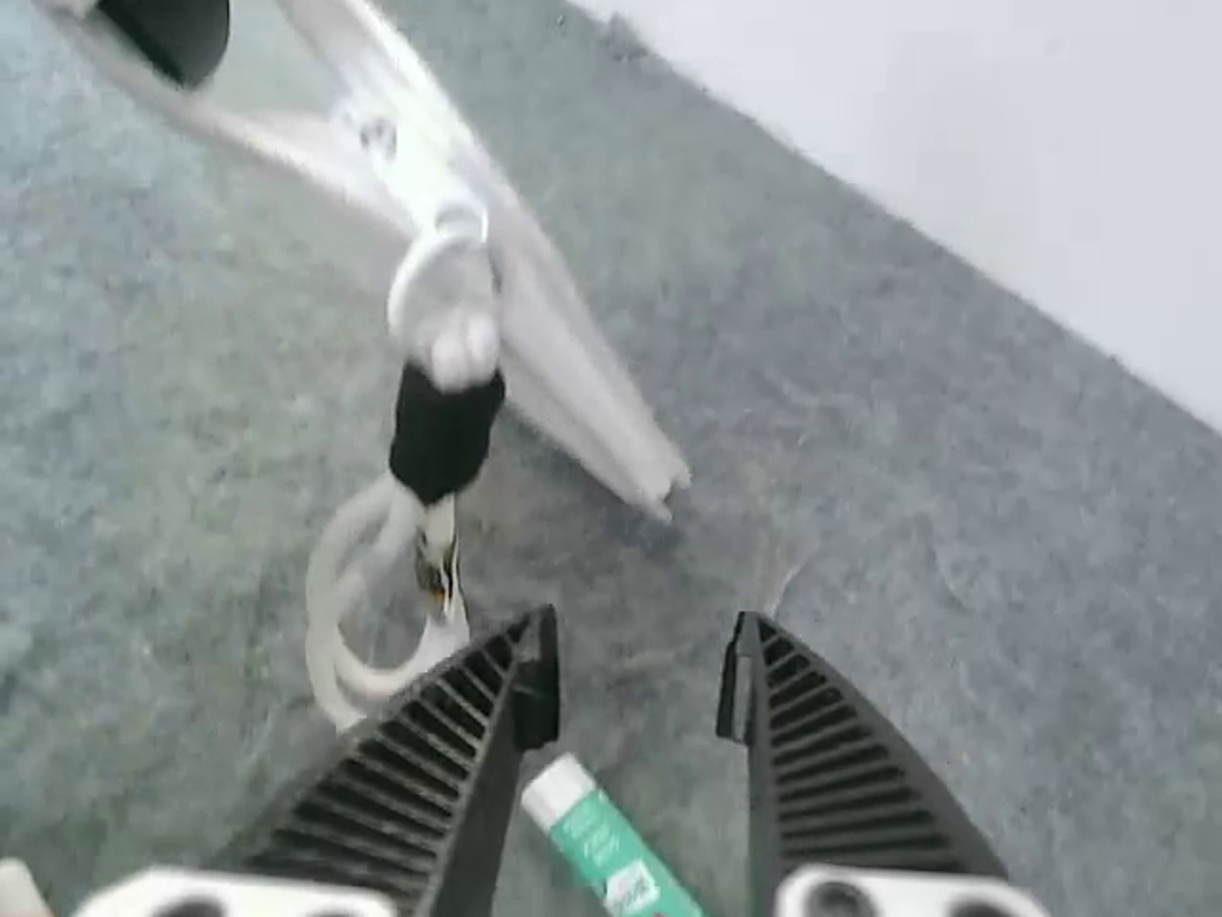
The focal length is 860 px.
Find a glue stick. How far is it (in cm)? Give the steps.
Pixel: (594, 849)
Endpoints: (581, 878), (637, 832)
Apparent size = √((637 − 581)² + (878 − 832)²) = 72 px
Physical size ≈ 2.0 cm
Depth = focal length × physical size / apparent size = 860 × 2.0 / 72 = 23.9 cm
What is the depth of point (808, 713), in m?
0.101
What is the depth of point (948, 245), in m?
0.414
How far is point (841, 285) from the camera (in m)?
0.391
